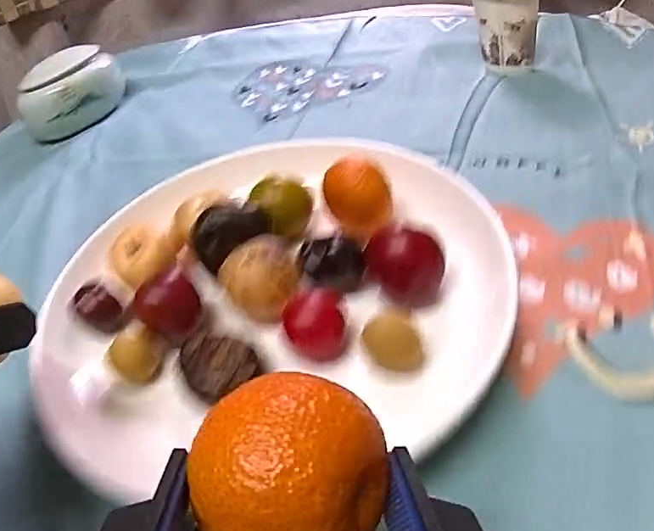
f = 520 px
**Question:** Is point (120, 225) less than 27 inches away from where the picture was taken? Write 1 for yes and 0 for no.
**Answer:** 1

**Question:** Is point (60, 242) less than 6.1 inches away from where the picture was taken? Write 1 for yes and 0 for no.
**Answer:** 0

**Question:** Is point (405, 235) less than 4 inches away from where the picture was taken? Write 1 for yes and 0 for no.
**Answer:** 0

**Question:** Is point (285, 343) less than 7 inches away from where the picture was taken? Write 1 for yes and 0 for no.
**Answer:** 0

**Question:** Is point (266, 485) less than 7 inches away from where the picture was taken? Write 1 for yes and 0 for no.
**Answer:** 1

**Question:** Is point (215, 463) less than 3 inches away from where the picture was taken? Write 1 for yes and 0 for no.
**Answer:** 0

